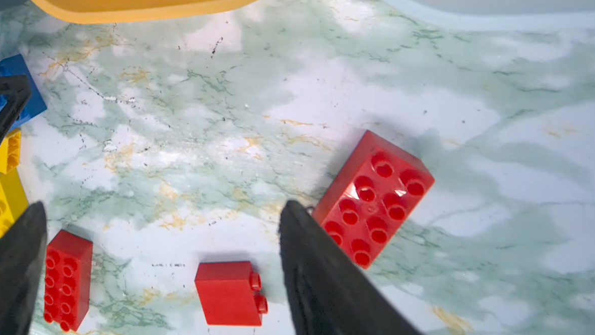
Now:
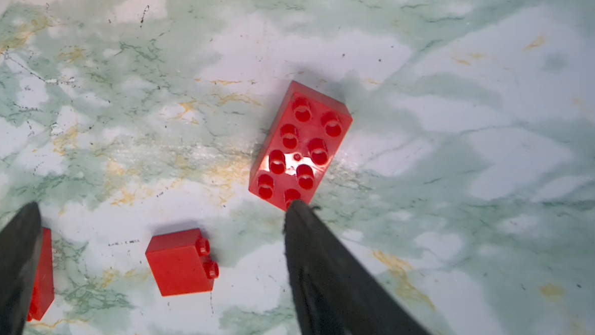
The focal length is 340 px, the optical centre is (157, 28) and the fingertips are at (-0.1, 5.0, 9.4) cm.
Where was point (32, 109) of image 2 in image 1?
[87, 123]
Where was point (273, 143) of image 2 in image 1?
[346, 192]
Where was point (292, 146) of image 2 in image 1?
[367, 199]
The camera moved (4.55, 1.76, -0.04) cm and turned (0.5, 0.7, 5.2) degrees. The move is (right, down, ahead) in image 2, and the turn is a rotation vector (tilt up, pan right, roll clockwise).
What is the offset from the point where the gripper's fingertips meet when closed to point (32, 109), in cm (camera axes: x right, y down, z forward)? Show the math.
In image 1: (87, 123)
Lens distortion: small
Corrected for the turn = (87, 123) rotated by (-0.5, -0.7, -5.2) degrees = (92, 133)
Parallax in x = 92 - 32 = 60 px
Pixels from centre = 92 - 157 = -65 px
Depth = (focal length × move right - pixels from centre × move ahead) / parallax = (340 × 4.55 - (-65) × (-0.04)) / 60 = (1547 - 2.6) / 60 = 1544.4 / 60 = 25.7 cm
Right of the camera ≈ -9.6 cm
Down from the camera ≈ 5.8 cm
Offset = (right, down, depth) - fingertips = (-9.6, 5.8, 25.7) - (-0.1, 5.0, 9.4) = (-9.5, 0.8, 16.3) cm
Would closing now pinch that exact spot? no
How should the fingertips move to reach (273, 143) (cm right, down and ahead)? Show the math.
In image 1: (346, 192)
Lens distortion: small
Corrected for the turn = (346, 192) rotated by (-0.5, -0.7, -5.2) degrees = (355, 177)
Parallax in x = 355 - 273 = 82 px
Pixels from centre = 355 - 157 = 198 px
Depth = (focal length × move right - pixels from centre × move ahead) / parallax = (340 × 4.55 - 198 × (-0.04)) / 82 = (1547 - (-7.92)) / 82 = 1554.92 / 82 = 19.0 cm
Right of the camera ≈ 6.4 cm
Down from the camera ≈ 6.0 cm
Offset = (right, down, depth) - fingertips = (6.4, 6.0, 19.0) - (-0.1, 5.0, 9.4) = (6.5, 1.0, 9.6) cm
Would closing now pinch that exact spot? no
